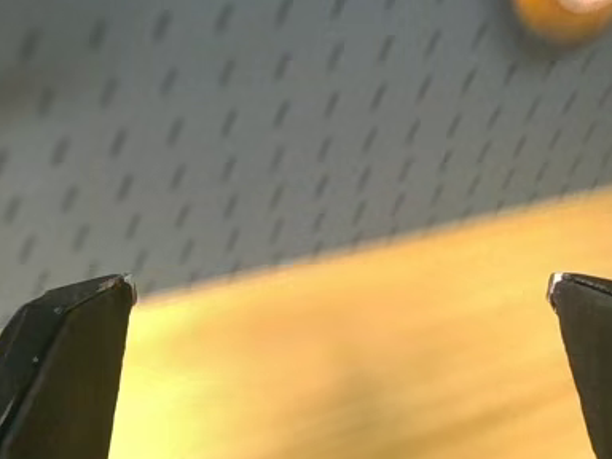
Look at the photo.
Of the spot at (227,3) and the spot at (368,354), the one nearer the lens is the spot at (227,3).
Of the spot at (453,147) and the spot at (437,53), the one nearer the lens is the spot at (437,53).
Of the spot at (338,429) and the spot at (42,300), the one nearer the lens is the spot at (42,300).
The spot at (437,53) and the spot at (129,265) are 19 cm apart.
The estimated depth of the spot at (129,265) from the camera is 34 cm.
